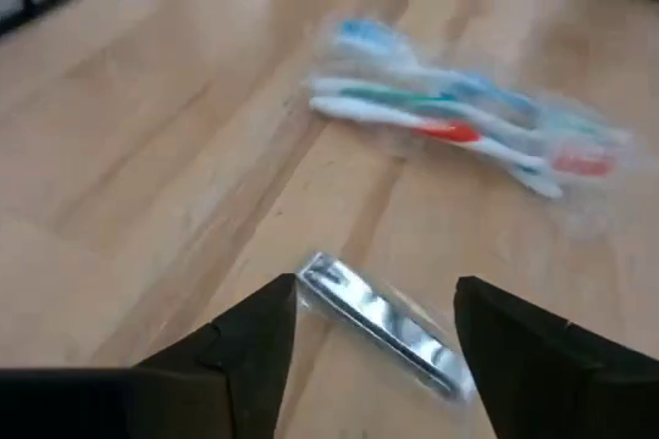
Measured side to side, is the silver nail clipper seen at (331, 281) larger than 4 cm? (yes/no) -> No.
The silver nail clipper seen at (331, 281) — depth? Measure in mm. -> 149 mm or so.
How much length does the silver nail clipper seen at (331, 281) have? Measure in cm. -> Roughly 7.5 cm at its longest.
